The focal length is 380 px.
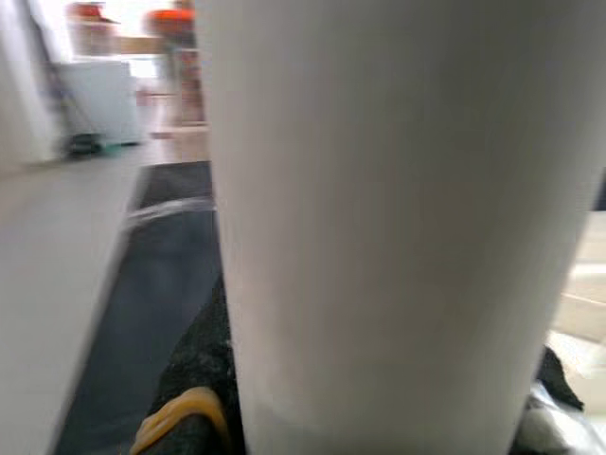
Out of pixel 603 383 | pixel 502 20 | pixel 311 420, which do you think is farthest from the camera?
pixel 603 383

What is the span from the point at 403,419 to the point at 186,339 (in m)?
0.04

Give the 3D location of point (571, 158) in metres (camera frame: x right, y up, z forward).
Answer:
(0.032, 0.008, 0.046)

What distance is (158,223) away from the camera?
0.51 metres

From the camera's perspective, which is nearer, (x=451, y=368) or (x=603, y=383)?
(x=451, y=368)

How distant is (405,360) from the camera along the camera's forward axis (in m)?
0.06

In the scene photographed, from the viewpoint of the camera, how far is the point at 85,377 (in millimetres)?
286

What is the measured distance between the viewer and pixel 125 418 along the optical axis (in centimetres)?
25.2

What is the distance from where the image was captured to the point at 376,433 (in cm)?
6.2

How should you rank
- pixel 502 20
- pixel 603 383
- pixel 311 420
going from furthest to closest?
pixel 603 383
pixel 311 420
pixel 502 20

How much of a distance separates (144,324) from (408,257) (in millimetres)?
335

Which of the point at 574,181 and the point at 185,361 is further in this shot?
the point at 185,361

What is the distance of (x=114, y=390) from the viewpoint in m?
0.27

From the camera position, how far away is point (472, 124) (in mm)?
43

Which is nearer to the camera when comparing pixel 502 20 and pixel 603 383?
pixel 502 20

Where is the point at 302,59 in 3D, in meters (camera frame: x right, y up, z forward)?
(0.000, 0.018, 0.043)

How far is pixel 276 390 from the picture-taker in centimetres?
6.3

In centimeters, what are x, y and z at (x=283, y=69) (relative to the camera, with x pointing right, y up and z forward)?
(-0.2, 1.8, 4.4)

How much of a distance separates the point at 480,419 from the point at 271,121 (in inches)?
2.25

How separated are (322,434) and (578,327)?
30.7 cm

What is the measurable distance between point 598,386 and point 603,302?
11.6 centimetres

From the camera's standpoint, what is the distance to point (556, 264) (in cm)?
5.3
